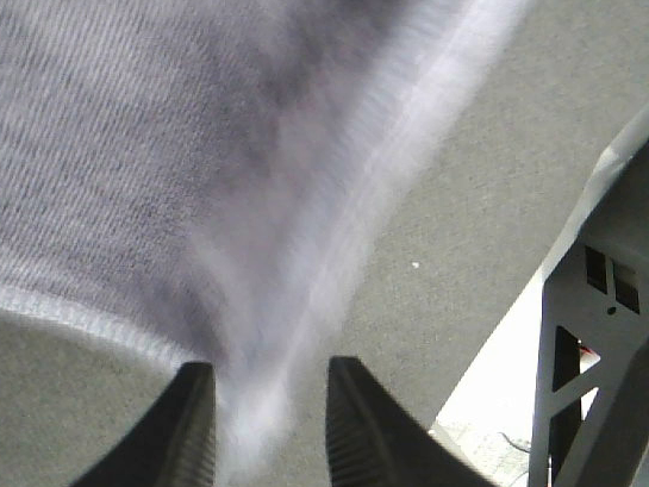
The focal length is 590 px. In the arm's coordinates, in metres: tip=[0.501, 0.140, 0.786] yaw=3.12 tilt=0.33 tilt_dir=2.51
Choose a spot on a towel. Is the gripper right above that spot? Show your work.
Towel: at (125, 142)
Where the gripper would land: (209, 256)
Error right in the image: about -0.020 m
Error up in the image: about 0.036 m
Image right, in the arm's axes = (cos(yaw), sin(yaw)) = (cos(3.12), sin(3.12)) = (-1.000, 0.022)
Image up, in the arm's axes = (-sin(yaw), cos(yaw)) = (-0.022, -1.000)
Move = error right * image right + error up * image up = -0.020 * (-1.000, 0.022) + 0.036 * (-0.022, -1.000) = (0.019, -0.036) m
New position = tip + move = (0.501, 0.140) + (0.019, -0.036) = (0.520, 0.104) m
Distance to move = sqrt(0.019^2 + (-0.036)^2) = 0.041 m
Lined up (within 0.02 m)? 0.041 >= 0.02, so no
